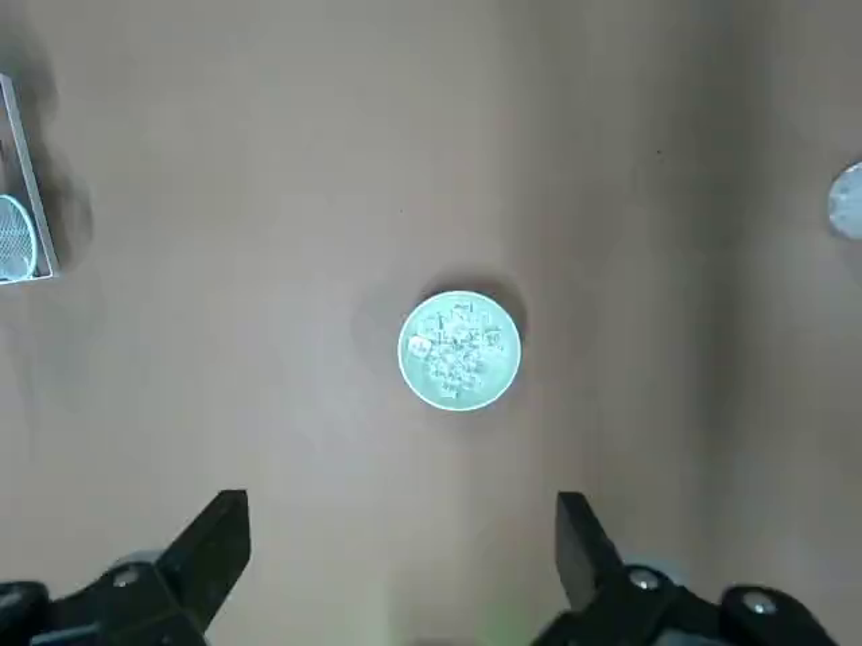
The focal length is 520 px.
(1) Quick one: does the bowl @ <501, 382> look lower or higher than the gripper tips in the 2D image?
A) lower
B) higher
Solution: B) higher
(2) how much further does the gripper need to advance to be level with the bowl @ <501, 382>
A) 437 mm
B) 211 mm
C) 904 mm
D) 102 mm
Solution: A) 437 mm
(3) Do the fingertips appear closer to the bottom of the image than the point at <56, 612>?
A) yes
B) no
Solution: B) no
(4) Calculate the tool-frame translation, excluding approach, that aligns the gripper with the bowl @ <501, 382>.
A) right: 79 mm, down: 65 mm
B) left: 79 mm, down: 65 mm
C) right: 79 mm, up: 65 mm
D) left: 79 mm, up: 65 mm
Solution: A) right: 79 mm, down: 65 mm
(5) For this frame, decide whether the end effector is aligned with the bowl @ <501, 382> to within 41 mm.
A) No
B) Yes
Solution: A) No
